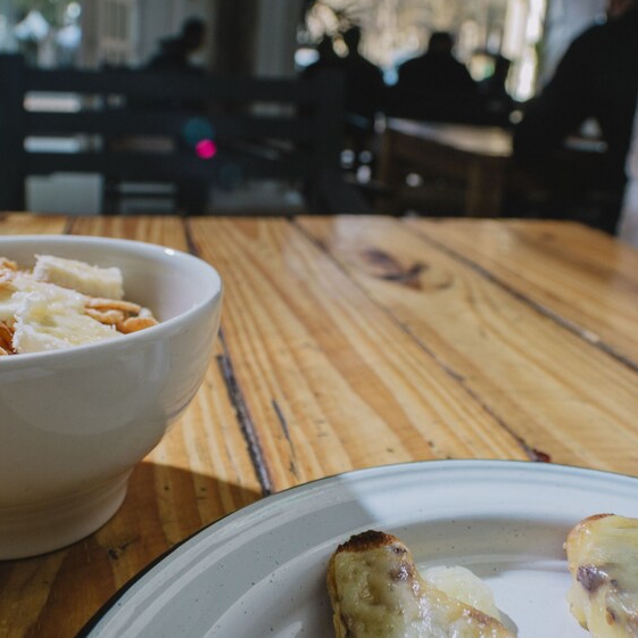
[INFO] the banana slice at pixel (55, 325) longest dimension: 3.3 cm
